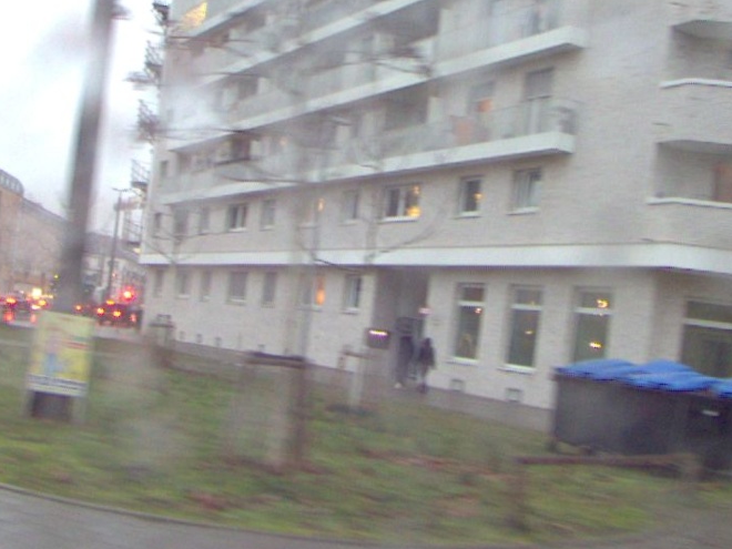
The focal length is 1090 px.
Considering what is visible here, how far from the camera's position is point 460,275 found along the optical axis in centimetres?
3497

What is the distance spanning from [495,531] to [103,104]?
659cm

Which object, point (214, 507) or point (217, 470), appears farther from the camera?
point (217, 470)

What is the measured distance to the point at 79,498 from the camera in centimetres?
801

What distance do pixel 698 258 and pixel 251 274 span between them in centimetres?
2602

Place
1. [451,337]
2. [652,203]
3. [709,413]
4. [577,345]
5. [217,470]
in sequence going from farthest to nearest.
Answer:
[451,337], [577,345], [652,203], [709,413], [217,470]

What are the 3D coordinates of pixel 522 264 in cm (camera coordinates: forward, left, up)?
(3139, -441, 25)

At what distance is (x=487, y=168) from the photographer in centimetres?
3363

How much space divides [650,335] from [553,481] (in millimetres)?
15509

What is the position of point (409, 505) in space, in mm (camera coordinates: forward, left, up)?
(9369, -367, -1915)

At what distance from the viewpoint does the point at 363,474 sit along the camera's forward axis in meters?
11.3

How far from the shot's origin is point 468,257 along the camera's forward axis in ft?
111

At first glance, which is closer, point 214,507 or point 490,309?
point 214,507

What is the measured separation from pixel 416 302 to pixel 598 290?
1131 centimetres

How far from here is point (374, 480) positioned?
413 inches

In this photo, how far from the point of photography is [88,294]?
12.3 meters

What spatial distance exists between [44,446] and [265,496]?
2.80 meters

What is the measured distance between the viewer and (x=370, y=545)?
775 cm

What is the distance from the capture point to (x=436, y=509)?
952 centimetres

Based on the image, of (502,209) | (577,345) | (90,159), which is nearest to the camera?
(90,159)

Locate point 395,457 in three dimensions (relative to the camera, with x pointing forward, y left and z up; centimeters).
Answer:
(1298, -34, -211)

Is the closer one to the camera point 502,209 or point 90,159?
point 90,159

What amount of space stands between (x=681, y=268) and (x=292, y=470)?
750 inches
